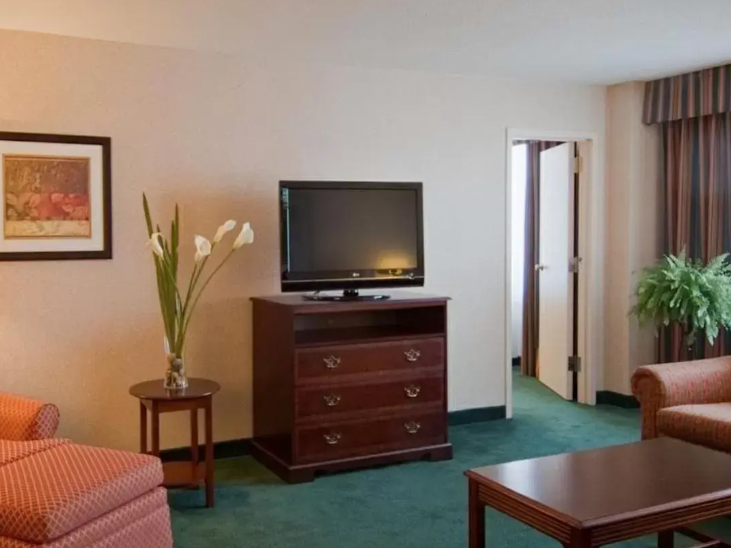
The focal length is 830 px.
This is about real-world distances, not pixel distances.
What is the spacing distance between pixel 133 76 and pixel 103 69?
0.51 ft

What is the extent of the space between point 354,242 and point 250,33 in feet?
4.14

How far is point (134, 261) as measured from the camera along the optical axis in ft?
14.6

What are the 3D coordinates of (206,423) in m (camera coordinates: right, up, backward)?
(-0.74, -0.70, -3.83)

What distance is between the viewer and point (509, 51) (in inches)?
187

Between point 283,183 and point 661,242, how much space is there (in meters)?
2.97

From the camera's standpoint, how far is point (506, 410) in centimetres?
568

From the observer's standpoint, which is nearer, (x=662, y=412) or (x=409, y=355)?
(x=662, y=412)

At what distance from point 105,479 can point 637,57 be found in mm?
3829

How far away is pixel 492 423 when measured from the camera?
5564 mm

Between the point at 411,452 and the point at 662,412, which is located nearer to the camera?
the point at 662,412

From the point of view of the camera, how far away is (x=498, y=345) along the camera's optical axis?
18.4 ft

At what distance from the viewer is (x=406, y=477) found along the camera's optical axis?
14.1 ft

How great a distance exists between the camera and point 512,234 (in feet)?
23.9

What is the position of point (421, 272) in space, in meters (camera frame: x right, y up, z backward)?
(0.33, 0.01, -4.89)

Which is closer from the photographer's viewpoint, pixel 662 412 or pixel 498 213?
pixel 662 412

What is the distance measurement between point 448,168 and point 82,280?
240 centimetres

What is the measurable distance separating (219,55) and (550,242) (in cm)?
310

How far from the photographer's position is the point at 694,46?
4680 mm

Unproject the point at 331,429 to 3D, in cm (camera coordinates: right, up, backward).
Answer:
(-18, -83, -435)

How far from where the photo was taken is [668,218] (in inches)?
231

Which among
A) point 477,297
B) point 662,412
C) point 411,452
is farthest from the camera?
point 477,297

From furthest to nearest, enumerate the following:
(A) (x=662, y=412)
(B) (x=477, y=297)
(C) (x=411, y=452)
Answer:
(B) (x=477, y=297) → (C) (x=411, y=452) → (A) (x=662, y=412)
